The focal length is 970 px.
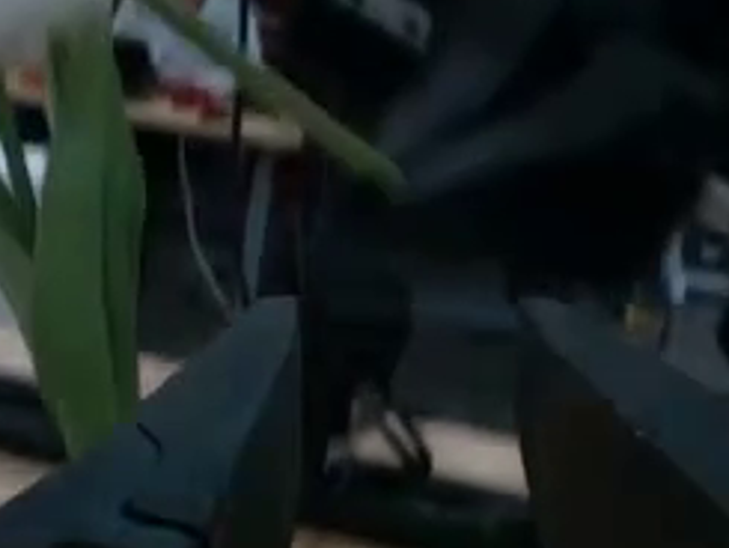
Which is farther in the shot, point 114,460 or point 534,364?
point 534,364

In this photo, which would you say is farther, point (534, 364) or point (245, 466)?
point (534, 364)

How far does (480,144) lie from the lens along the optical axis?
0.196 m

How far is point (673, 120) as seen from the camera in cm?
20.2

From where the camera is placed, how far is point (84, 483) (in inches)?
2.59

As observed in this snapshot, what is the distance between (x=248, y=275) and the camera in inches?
113.41

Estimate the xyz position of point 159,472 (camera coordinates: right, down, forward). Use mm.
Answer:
(-14, 13, 67)

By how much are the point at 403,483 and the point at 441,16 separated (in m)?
0.415

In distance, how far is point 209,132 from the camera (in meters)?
2.525

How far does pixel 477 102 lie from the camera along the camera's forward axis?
206mm

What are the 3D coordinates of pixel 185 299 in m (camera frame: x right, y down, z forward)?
(-0.544, 0.073, 2.937)

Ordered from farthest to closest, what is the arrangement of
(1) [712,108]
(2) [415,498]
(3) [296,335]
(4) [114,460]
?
(2) [415,498]
(1) [712,108]
(3) [296,335]
(4) [114,460]

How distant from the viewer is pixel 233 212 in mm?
2897

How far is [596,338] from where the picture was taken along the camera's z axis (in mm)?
96

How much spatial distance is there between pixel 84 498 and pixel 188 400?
17 mm

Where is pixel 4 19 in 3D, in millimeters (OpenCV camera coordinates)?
(-74, -52, 191)

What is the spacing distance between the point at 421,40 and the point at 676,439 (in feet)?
0.634

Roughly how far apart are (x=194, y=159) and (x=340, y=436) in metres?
2.267

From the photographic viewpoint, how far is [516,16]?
21.9cm

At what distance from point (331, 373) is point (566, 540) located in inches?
17.86

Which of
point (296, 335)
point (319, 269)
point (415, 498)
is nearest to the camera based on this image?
point (296, 335)

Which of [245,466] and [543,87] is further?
[543,87]

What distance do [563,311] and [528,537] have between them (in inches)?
19.03
